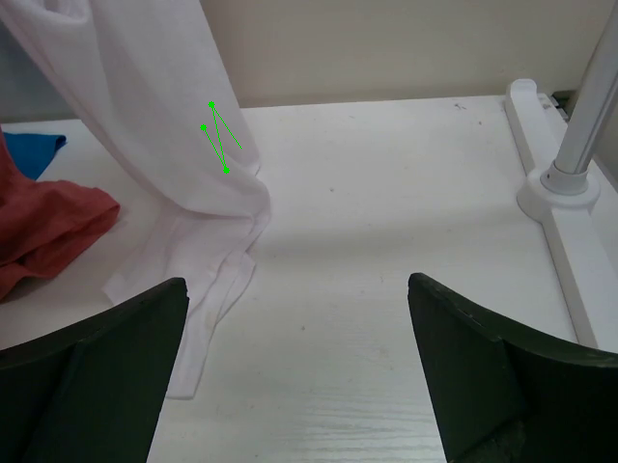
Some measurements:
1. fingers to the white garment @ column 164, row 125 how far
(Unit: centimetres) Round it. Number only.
16
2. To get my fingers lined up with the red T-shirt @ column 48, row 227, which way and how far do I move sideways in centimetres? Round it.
24 to the left
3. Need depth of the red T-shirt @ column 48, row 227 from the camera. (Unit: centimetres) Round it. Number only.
35
